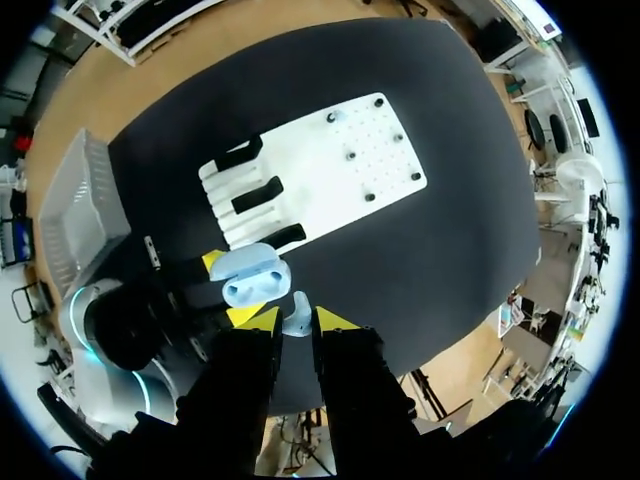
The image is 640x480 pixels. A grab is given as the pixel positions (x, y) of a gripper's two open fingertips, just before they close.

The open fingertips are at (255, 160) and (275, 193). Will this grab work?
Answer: No

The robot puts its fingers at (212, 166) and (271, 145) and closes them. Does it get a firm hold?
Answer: Yes

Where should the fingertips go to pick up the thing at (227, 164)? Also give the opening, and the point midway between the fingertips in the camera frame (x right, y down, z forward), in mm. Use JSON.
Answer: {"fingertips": [[236, 144], [247, 170]], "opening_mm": 41, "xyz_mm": [-84, -100, 255]}

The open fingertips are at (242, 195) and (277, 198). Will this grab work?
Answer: No

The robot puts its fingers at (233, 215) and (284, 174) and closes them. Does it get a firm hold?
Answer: Yes

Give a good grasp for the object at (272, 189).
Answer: [[253, 182], [266, 211]]

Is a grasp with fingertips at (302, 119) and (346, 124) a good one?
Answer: No

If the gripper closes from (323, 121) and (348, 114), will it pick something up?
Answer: Yes

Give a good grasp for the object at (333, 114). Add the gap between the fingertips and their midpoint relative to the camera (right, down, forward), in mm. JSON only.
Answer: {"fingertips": [[332, 108], [339, 127]], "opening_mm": 32, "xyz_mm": [40, -158, 256]}

